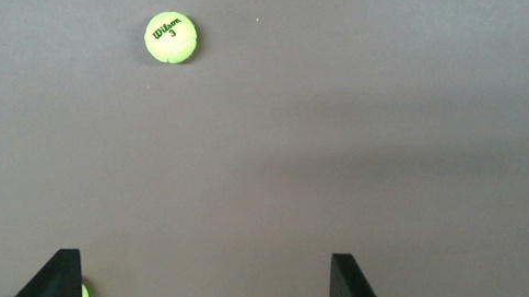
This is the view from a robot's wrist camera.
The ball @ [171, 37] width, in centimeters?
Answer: I'd put it at 7.0 cm.
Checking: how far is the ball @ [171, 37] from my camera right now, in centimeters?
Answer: Close to 54.4 cm.
